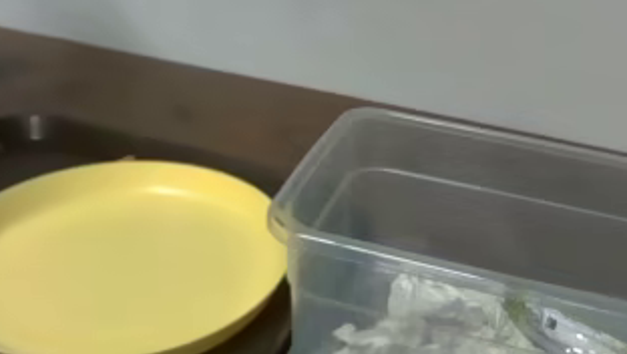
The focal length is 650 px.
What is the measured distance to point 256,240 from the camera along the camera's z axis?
1.311ft

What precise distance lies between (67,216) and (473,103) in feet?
1.169

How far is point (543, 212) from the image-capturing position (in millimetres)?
341

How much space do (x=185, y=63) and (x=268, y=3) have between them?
11.7cm

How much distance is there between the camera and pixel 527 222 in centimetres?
34.6

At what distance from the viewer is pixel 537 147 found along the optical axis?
0.329 meters

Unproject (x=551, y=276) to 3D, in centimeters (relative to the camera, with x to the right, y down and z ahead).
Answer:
(13.6, 5.7, 35.6)

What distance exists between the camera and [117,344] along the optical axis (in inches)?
13.01

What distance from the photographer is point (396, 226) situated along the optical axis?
14.35 inches

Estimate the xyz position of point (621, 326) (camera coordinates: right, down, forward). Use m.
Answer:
(0.112, 0.054, 0.222)

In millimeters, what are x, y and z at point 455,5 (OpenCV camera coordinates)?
(125, -150, 565)

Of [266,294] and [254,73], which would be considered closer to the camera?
[266,294]

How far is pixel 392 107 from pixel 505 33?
0.421 feet

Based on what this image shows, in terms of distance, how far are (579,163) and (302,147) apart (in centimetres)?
25.9

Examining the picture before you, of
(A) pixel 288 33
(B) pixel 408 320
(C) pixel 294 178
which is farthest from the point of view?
(A) pixel 288 33

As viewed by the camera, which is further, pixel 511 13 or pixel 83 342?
pixel 511 13

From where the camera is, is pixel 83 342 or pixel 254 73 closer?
pixel 83 342

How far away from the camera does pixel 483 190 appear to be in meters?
0.347

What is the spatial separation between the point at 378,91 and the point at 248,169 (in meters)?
0.196

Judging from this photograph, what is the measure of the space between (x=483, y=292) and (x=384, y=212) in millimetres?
125

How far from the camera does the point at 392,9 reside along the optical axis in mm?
588

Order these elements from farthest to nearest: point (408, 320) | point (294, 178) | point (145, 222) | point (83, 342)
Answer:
point (145, 222) > point (83, 342) > point (294, 178) > point (408, 320)

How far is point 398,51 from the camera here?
602mm
